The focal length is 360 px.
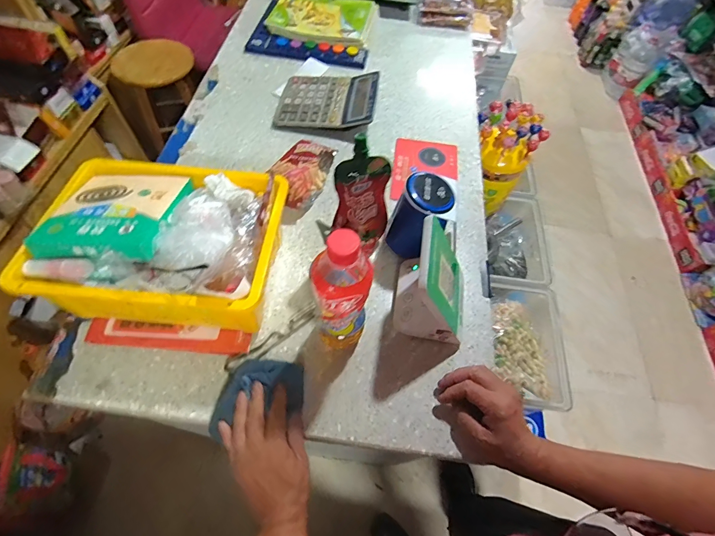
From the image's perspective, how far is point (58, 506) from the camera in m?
1.136

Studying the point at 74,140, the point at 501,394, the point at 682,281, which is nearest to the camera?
the point at 501,394

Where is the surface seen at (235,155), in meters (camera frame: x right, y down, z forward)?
(-0.230, -0.214, 0.683)

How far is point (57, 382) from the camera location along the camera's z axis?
46.5 cm

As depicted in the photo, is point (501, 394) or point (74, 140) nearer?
point (501, 394)

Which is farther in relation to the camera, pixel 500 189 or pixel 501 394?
pixel 500 189

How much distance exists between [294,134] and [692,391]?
6.068ft

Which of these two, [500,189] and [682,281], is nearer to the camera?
[500,189]

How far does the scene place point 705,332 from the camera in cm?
159.2

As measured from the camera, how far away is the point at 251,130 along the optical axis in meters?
0.720

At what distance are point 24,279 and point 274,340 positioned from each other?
28.9 cm

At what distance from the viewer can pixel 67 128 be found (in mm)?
1142

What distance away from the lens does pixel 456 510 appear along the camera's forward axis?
1199 mm

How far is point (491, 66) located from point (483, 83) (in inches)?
2.59

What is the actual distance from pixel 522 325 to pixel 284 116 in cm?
68.6

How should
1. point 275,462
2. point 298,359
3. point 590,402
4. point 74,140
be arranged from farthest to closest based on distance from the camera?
point 590,402
point 74,140
point 298,359
point 275,462

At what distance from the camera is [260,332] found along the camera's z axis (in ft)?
1.652

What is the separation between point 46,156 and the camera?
1.089m

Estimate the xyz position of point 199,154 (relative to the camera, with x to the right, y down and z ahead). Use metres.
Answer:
(-0.295, -0.211, 0.674)

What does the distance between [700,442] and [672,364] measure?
0.298m

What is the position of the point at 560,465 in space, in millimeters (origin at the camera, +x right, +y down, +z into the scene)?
(221, 215, 395)

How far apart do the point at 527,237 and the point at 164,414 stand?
0.997m

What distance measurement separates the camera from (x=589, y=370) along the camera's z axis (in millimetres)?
1512
